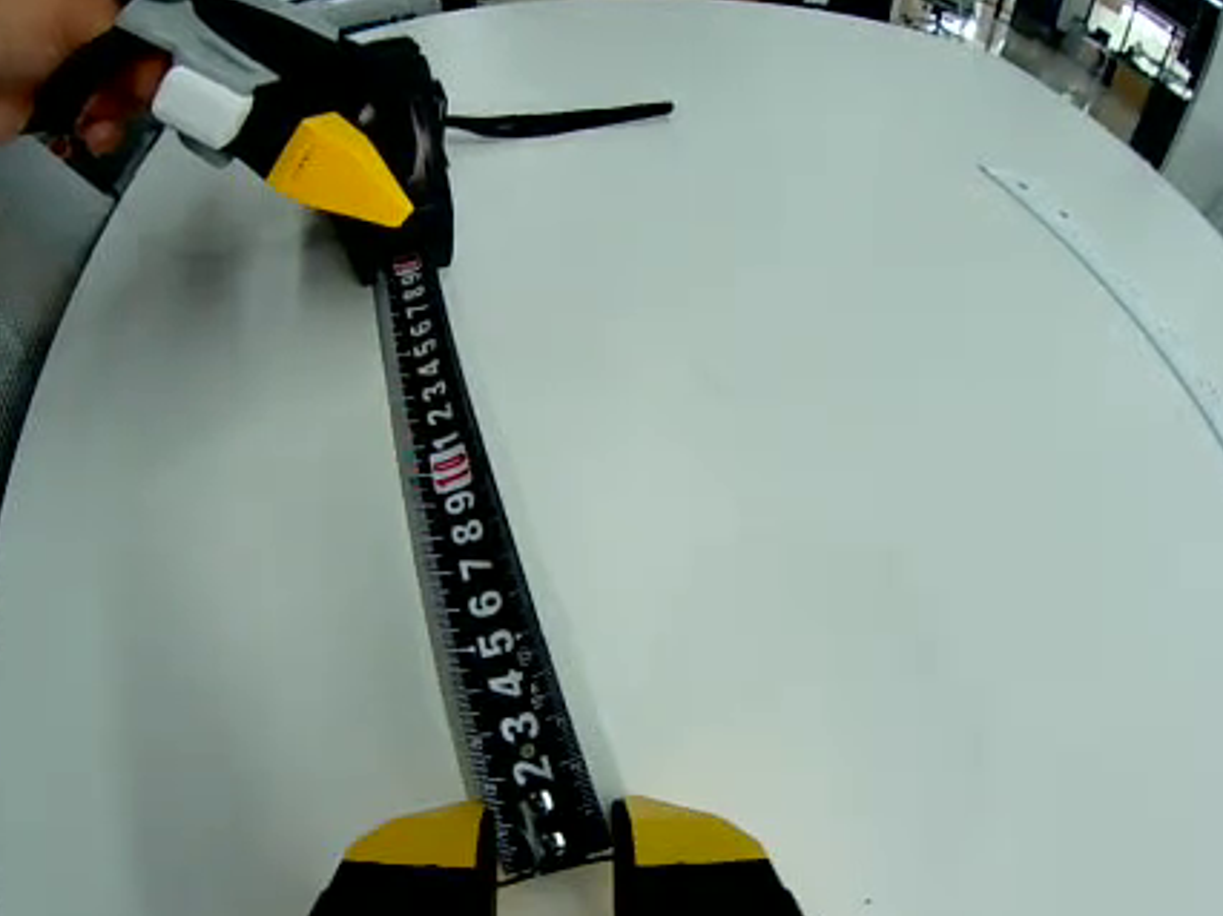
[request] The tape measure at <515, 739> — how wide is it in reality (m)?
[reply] roughly 0.023m
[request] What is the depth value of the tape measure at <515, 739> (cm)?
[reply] 11.8cm.
